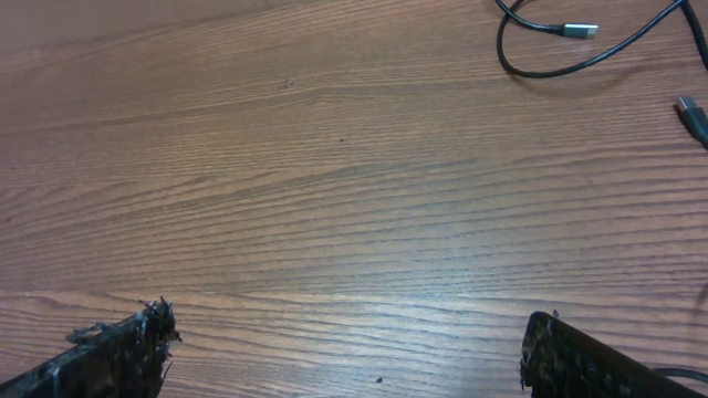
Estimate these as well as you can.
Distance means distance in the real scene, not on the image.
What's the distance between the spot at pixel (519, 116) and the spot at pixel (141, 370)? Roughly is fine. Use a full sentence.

distance from the spot at pixel (519, 116) to the spot at pixel (141, 370) is roughly 34 cm

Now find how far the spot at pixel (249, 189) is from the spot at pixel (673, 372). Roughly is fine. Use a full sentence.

From the spot at pixel (673, 372) to the spot at pixel (249, 189) it is 35 cm.

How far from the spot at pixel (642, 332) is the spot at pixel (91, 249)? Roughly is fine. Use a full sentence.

The actual distance between the spot at pixel (91, 249) and the spot at pixel (642, 332) is close to 48 cm.

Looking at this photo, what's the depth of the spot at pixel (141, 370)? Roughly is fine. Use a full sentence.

Looking through the camera, the spot at pixel (141, 370) is about 8 cm away.

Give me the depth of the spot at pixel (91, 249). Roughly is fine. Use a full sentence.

The distance from the camera to the spot at pixel (91, 249) is 36 cm.

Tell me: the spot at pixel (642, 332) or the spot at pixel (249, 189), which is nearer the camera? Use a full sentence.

For the spot at pixel (642, 332) versus the spot at pixel (249, 189), closer to the camera is the spot at pixel (642, 332).

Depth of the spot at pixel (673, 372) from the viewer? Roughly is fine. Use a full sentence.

In this image, the depth of the spot at pixel (673, 372) is roughly 23 cm.

